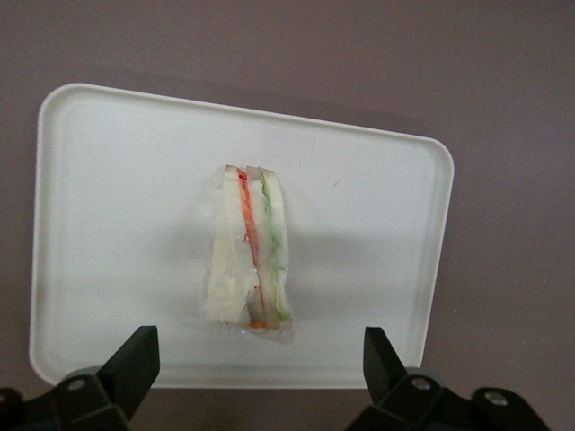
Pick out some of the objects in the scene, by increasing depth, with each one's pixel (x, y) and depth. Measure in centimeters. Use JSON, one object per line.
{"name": "white tray", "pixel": [126, 181], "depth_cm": 29.6}
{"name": "wrapped sandwich", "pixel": [246, 280], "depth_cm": 30.9}

